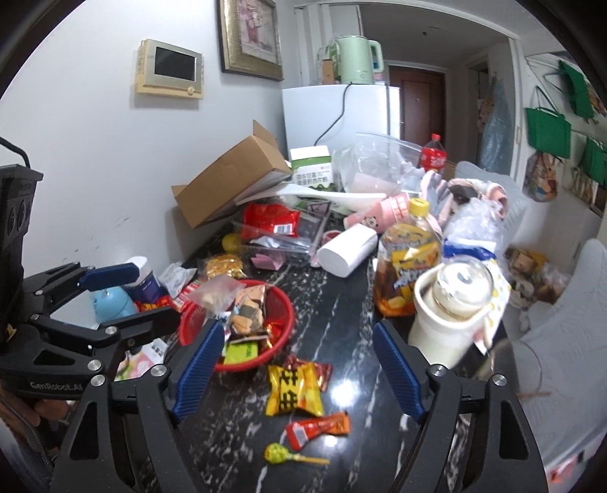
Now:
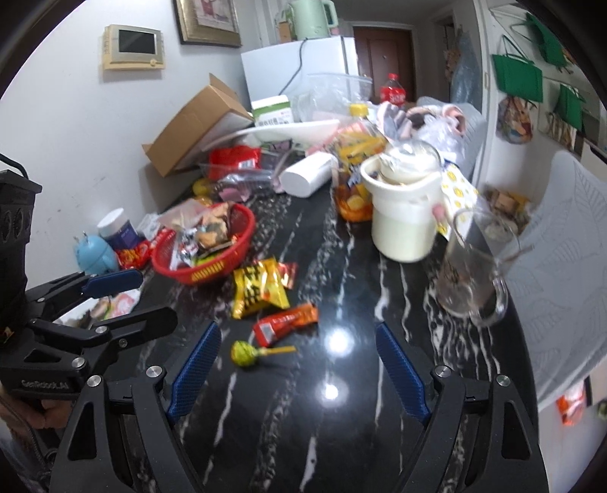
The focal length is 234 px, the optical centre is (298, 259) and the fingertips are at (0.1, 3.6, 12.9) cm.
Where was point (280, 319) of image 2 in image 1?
[313, 424]
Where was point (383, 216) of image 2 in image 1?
[426, 335]
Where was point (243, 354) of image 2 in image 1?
[277, 457]
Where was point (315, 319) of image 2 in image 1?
[347, 429]
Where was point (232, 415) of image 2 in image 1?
out of view
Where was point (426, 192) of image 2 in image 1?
[475, 326]
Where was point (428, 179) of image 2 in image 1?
[480, 314]
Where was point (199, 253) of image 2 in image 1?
[231, 339]
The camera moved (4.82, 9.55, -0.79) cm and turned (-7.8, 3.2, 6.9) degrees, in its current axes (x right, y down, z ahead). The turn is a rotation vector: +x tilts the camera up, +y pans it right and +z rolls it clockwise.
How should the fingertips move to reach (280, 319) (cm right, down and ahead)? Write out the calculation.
Match in image 1: (313, 424)
Lens distortion: too large to triangulate
Depth by eye ≈ 26.3 cm
Right of the camera ≈ -2.1 cm
Down from the camera ≈ 6.9 cm
From the fingertips = (right, down, depth) - fingertips = (-2.1, 6.9, 26.3) - (0.1, 3.6, 12.9) = (-2.2, 3.3, 13.4) cm
Is that point where the fingertips would close? no
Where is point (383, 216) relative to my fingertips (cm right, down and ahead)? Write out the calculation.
Match in image 1: (426, 335)
Lens distortion: too large to triangulate
Depth by eye ≈ 27.9 cm
Right of the camera ≈ 10.7 cm
Down from the camera ≈ -5.4 cm
From the fingertips = (right, down, depth) - fingertips = (10.7, -5.4, 27.9) - (0.1, 3.6, 12.9) = (10.6, -9.0, 15.0) cm
Is that point where the fingertips would close? no
